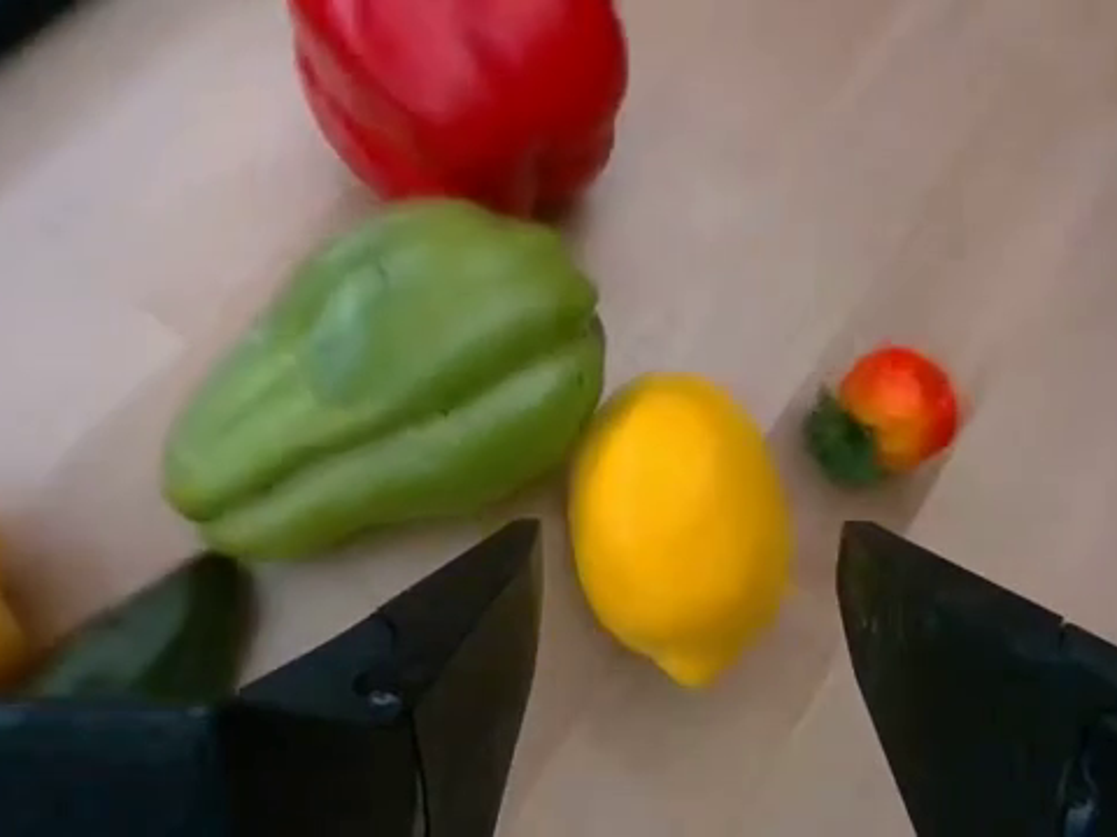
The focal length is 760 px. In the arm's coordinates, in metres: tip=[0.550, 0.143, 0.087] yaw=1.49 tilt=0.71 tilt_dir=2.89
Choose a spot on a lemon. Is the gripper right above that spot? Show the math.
Lemon: pixel (678, 512)
Going straight down, the gripper lands at: (611, 600)
Error right in the image ≈ 0.013 m
Error up in the image ≈ 0.017 m
Image right, in the arm's axes = (cos(yaw), sin(yaw)) = (cos(1.49), sin(1.49)) = (0.081, 0.997)
Image up, in the arm's axes = (-sin(yaw), cos(yaw)) = (-0.997, 0.081)
Move = error right * image right + error up * image up = 0.013 * (0.081, 0.997) + 0.017 * (-0.997, 0.081) = (-0.016, 0.014) m
New position = tip + move = (0.550, 0.143) + (-0.016, 0.014) = (0.534, 0.157) m
Length of the move = sqrt((-0.016)^2 + 0.014^2) = 0.021 m
Lined up (within 0.02 m)? 0.021 >= 0.02, so no
